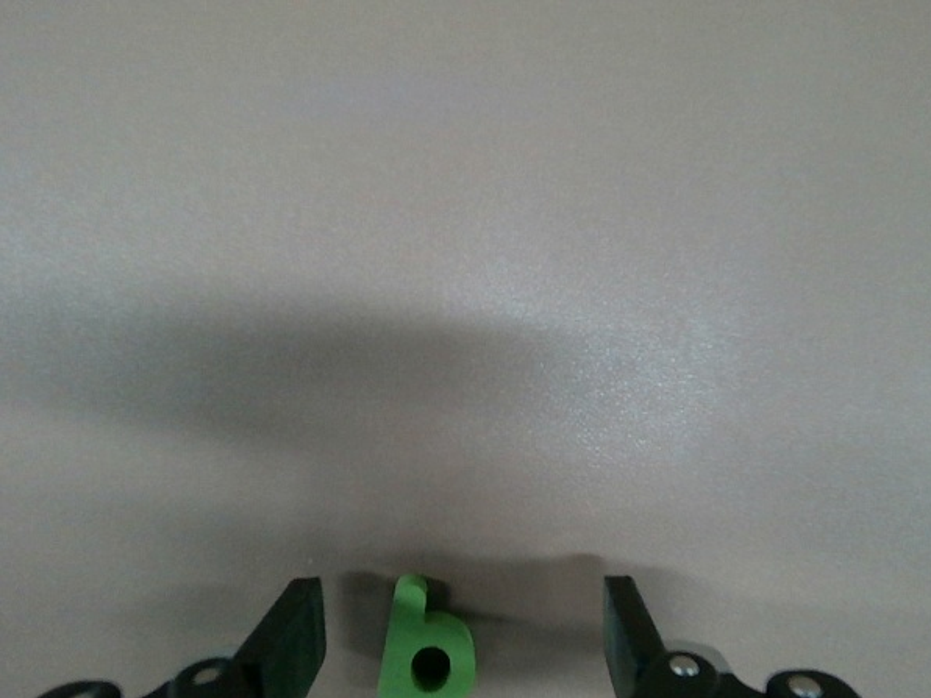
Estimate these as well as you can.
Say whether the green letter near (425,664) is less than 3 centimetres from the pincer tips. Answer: yes
